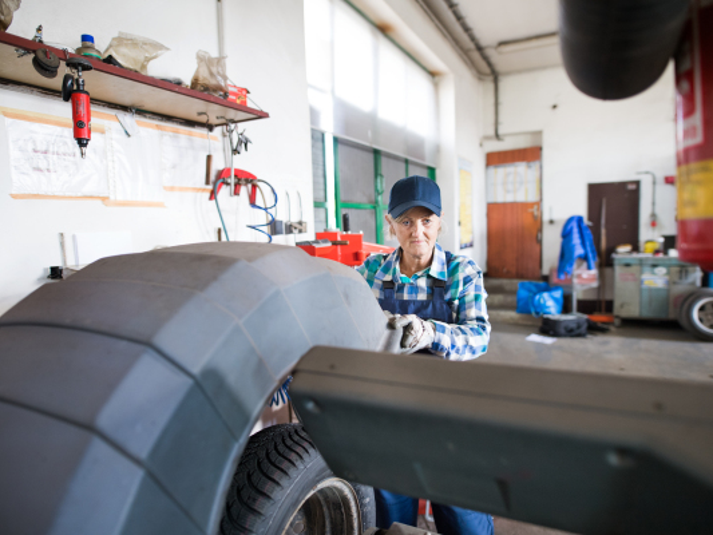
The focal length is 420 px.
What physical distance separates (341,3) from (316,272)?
3.82 m

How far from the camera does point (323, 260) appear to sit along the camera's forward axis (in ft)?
2.26

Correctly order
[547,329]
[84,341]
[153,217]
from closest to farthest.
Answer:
[84,341]
[153,217]
[547,329]

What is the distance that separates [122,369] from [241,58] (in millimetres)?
2250

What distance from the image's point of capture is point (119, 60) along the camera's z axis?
1.45m

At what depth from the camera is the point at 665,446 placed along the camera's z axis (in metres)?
0.33

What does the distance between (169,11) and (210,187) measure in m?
0.78

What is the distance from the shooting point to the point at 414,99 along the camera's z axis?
17.0 ft

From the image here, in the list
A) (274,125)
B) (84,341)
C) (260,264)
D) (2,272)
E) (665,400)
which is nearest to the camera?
(665,400)

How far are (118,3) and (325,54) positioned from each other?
205 centimetres

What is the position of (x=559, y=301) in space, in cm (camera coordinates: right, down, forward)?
(273, 46, 555)

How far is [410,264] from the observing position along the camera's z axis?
1.77 metres

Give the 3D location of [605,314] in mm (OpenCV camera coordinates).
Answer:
(3467, 661, 5748)

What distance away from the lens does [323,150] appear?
11.7 feet

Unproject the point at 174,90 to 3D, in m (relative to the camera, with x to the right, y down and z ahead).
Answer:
(-0.68, -0.66, 1.57)

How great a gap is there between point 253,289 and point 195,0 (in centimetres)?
204

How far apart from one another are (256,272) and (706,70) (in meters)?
0.51

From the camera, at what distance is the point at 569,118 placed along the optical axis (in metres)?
6.62

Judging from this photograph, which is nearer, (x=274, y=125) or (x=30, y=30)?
(x=30, y=30)

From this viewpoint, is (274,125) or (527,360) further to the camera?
(527,360)

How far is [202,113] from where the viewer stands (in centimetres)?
189

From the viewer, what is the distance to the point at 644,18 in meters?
0.34

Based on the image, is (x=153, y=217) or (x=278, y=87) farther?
(x=278, y=87)
